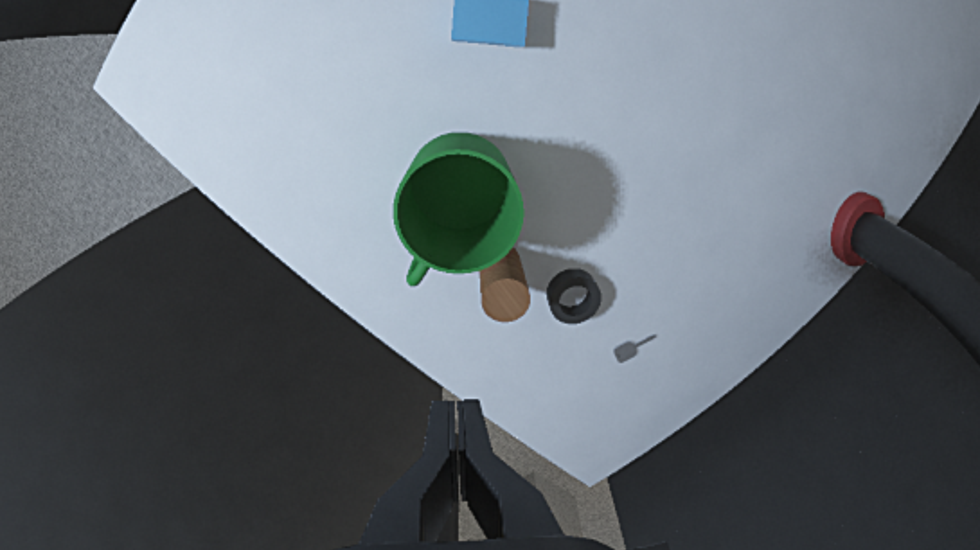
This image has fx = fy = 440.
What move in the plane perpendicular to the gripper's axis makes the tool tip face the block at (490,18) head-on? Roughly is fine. right: 3 cm and up: 15 cm
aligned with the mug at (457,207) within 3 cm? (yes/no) yes
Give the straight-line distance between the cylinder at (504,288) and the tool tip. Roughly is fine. 22 cm
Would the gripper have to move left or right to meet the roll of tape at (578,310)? right
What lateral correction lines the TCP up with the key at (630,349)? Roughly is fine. right: 20 cm
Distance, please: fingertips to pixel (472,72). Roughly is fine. 30 cm
